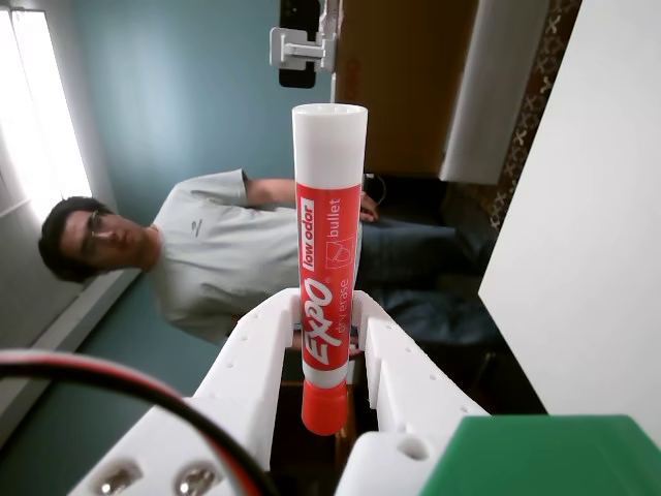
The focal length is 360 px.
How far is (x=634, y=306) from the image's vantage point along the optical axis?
0.852 feet

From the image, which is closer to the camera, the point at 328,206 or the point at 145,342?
the point at 328,206

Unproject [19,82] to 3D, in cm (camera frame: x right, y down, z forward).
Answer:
(-199.8, -110.1, 226.6)

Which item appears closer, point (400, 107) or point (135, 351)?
point (400, 107)

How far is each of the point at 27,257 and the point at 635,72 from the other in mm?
3260

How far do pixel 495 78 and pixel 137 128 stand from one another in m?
2.990

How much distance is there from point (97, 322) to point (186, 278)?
282.5cm

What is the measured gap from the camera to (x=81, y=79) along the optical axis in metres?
2.756

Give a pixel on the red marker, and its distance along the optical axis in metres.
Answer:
(327,269), 0.128 metres

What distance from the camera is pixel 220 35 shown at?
2.591 metres

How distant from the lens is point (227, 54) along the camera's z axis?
2649mm

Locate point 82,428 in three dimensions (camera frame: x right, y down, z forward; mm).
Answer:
(-1607, 1144, 2325)

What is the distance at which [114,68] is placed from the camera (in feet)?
8.935

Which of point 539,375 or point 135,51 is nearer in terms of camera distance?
point 539,375

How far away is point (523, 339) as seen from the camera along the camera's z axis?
0.404m

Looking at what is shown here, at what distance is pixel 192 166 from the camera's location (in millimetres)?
3107

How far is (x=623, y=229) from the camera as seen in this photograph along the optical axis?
273mm

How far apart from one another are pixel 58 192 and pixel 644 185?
3.385 meters
